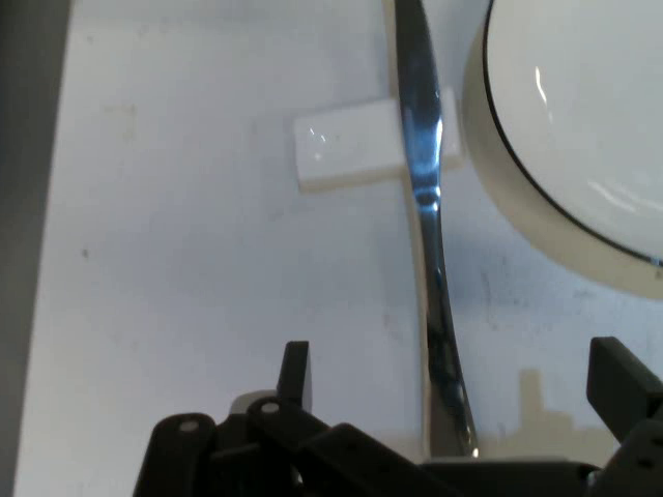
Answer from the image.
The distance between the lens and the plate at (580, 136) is 26.0 centimeters.
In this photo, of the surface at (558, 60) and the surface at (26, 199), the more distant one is the surface at (26, 199).
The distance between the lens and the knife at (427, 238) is 27.3 centimeters.
